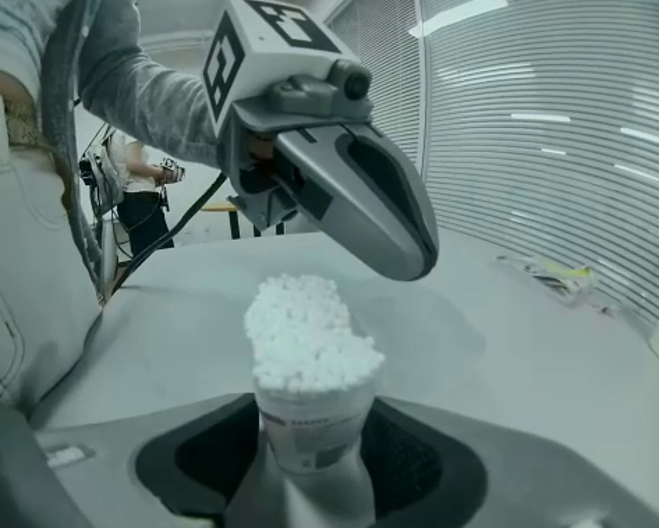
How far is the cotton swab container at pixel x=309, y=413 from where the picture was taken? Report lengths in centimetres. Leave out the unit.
6.4
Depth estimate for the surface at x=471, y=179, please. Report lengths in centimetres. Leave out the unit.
76.1
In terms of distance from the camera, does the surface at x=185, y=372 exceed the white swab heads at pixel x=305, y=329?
yes
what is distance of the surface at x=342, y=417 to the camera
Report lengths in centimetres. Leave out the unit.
7.0
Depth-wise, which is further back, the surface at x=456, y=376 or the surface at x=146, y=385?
surface at x=456, y=376
